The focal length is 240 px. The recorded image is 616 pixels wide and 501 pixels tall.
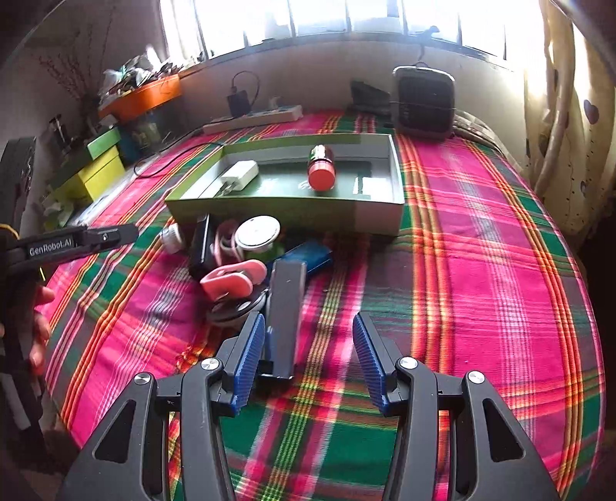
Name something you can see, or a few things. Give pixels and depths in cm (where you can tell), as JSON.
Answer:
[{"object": "grey heater", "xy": [424, 102], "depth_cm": 30.1}, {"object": "white charger", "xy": [239, 175], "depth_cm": 26.1}, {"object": "curtain", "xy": [570, 116]}, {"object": "red-capped bottle", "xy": [322, 172], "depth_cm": 22.6}, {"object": "black flat block", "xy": [285, 305], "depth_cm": 14.1}, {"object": "green box tray", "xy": [285, 210], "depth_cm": 19.7}]

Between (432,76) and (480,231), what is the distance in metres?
0.288

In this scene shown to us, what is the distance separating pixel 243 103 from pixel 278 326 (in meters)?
0.569

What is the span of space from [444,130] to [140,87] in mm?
725

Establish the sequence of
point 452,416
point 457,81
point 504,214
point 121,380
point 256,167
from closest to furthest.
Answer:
point 452,416 < point 121,380 < point 504,214 < point 256,167 < point 457,81

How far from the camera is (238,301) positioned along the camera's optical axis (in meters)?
0.144

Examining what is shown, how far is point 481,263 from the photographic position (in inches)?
6.27

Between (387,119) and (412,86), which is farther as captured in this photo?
(387,119)

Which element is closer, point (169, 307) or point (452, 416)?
point (452, 416)

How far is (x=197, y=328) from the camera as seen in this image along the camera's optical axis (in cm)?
15.5

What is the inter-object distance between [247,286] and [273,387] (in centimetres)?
6.4

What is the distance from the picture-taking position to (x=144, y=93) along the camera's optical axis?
0.402m

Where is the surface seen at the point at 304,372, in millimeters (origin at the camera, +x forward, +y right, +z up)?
(128, -1, -67)

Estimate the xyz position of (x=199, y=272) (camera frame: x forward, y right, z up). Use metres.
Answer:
(0.168, -0.082, -0.011)

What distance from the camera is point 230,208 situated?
20.8 centimetres

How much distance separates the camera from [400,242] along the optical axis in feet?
0.611

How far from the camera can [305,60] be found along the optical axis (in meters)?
0.441

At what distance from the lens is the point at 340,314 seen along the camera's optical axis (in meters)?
0.152
